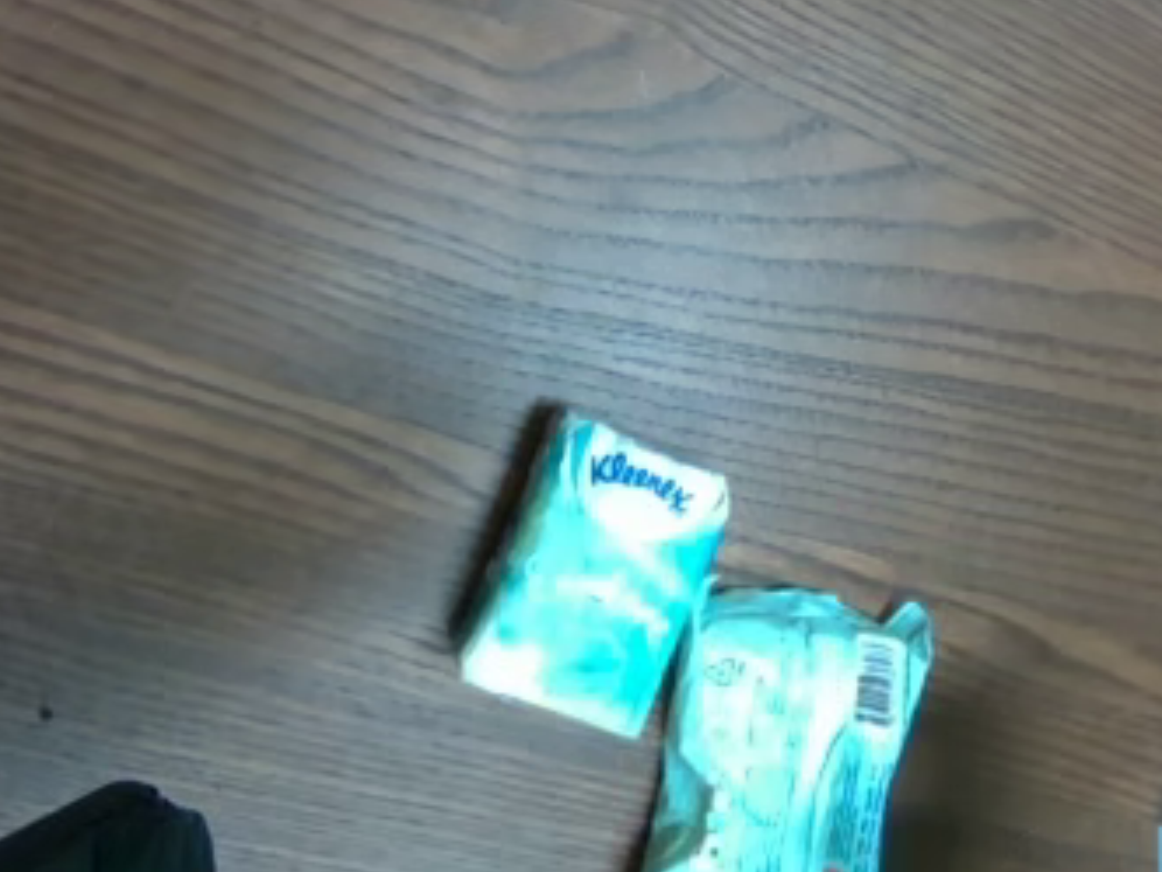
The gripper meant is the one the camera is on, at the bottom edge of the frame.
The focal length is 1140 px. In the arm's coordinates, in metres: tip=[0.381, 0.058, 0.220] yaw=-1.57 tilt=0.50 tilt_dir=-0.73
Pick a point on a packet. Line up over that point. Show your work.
Packet: at (799, 677)
Where the gripper would land: (438, 495)
Gap right in the picture ~ 0.096 m
Gap up in the picture ~ -0.052 m
Picture right, in the arm's axes = (cos(yaw), sin(yaw)) = (cos(-1.57), sin(-1.57)) = (0.001, -1.000)
Picture up, in the arm's axes = (-sin(yaw), cos(yaw)) = (1.000, 0.001)
Move = gap right * picture right + gap up * picture up = 0.096 * (0.001, -1.000) + (-0.052) * (1.000, 0.001) = (-0.052, -0.096) m
Target = tip + move = (0.381, 0.058) + (-0.052, -0.096) = (0.329, -0.038) m
Length of the move = sqrt((-0.052)**2 + (-0.096)**2) = 0.109 m
Lined up before the move (within 0.02 m)? 0.109 >= 0.02, so no
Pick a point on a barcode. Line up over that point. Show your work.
Barcode: at (876, 646)
Where the gripper would land: (438, 495)
Gap right in the picture ~ 0.120 m
Gap up in the picture ~ -0.045 m
Picture right, in the arm's axes = (cos(yaw), sin(yaw)) = (cos(-1.57), sin(-1.57)) = (0.001, -1.000)
Picture up, in the arm's axes = (-sin(yaw), cos(yaw)) = (1.000, 0.001)
Move = gap right * picture right + gap up * picture up = 0.120 * (0.001, -1.000) + (-0.045) * (1.000, 0.001) = (-0.045, -0.120) m
Target = tip + move = (0.381, 0.058) + (-0.045, -0.120) = (0.336, -0.062) m
Length of the move = sqrt((-0.045)**2 + (-0.120)**2) = 0.128 m
Lined up before the move (within 0.02 m)? 0.128 >= 0.02, so no
